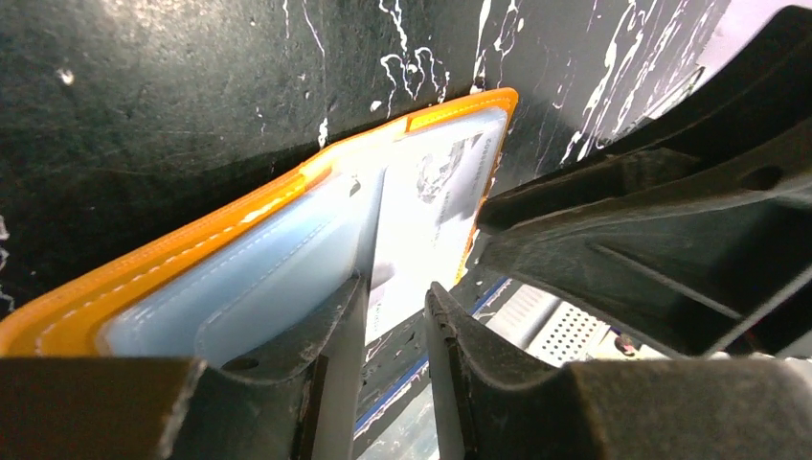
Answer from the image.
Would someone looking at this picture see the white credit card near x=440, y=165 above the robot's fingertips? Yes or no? Yes.
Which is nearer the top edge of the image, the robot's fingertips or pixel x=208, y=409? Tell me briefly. The robot's fingertips are nearer the top of the image than pixel x=208, y=409.
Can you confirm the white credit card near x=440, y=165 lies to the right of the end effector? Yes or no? yes
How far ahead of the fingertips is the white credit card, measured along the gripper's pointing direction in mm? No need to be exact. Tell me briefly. Around 23 millimeters to go.
